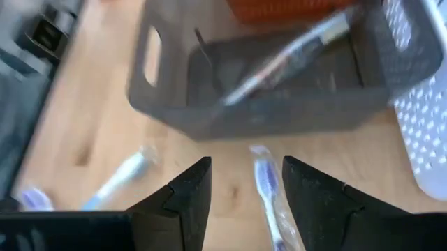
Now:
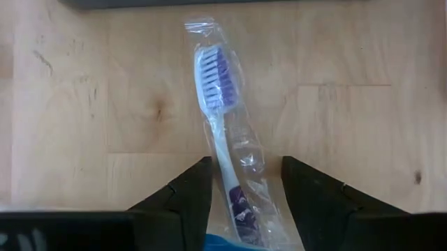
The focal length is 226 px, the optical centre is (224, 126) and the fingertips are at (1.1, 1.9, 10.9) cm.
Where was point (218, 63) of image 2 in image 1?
[267, 168]
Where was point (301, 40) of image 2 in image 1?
[315, 153]
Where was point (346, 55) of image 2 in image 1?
[344, 161]
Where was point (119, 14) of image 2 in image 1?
[216, 143]
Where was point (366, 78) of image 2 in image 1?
[359, 175]
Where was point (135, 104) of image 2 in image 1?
[222, 190]
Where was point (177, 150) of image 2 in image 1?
[245, 216]
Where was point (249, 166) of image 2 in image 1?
[287, 228]
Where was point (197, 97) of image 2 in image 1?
[256, 186]
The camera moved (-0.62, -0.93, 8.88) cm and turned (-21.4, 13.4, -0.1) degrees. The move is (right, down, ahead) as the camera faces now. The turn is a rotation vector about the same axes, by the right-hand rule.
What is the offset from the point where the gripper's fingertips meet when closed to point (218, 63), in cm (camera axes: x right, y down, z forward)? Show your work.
In image 1: (267, 168)
Lens distortion: small
Without the rotation = (267, 168) rotated by (21.4, -13.4, 0.1) degrees = (213, 82)
Shift in y = 82 - 63 = 19 px
Pixels from centre = 82 - 126 = -44 px
Depth = (focal length × move down - pixels from centre × move ahead) / shift = (226 × (-0.93) - (-44) × 8.88) / 19 = (-210.18 - (-390.72)) / 19 = 180.54 / 19 = 9.5 cm
Right of the camera = (x - centre x) × depth / focal length = (218 - 224) × 9.5 / 226 = -0.3 cm
Down from the camera = (y - centre y) × depth / focal length = (63 - 126) × 9.5 / 226 = -2.6 cm
Offset = (right, down, depth) - fingertips = (-0.3, -2.6, 9.5) - (1.1, 1.9, 10.9) = (-1.4, -4.5, -1.4) cm
Would closing now pinch that exact spot? no
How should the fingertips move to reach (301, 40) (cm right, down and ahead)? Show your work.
In image 1: (315, 153)
Lens distortion: small
Without the rotation = (315, 153) rotated by (21.4, -13.4, 0.1) degrees = (259, 68)
Shift in x = 259 - 301 = -42 px
Pixels from centre = 259 - 224 = 35 px
Depth = (focal length × move right - pixels from centre × move ahead) / shift = (226 × (-0.62) - 35 × 8.88) / (-42) = (-140.12 - 310.8) / (-42) = -450.92 / (-42) = 10.7 cm
Right of the camera = (x - centre x) × depth / focal length = (301 - 224) × 10.7 / 226 = 3.6 cm
Down from the camera = (y - centre y) × depth / focal length = (40 - 126) × 10.7 / 226 = -4.1 cm
Offset = (right, down, depth) - fingertips = (3.6, -4.1, 10.7) - (1.1, 1.9, 10.9) = (2.5, -6.0, -0.2) cm
Would closing now pinch that exact spot? no
